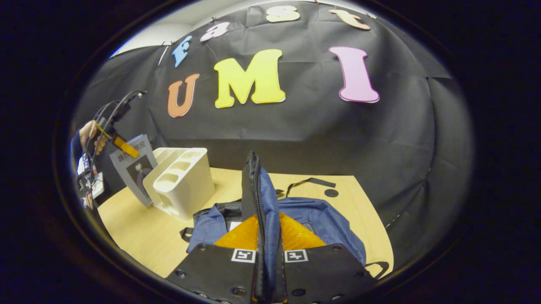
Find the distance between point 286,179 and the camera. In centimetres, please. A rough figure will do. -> roughly 60 centimetres
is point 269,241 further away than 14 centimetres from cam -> no
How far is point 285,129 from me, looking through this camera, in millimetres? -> roughly 529 millimetres
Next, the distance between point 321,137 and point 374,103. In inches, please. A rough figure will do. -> roughly 11 inches
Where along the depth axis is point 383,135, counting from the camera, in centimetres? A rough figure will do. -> roughly 40 centimetres
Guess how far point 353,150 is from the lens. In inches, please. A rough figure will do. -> roughly 19 inches
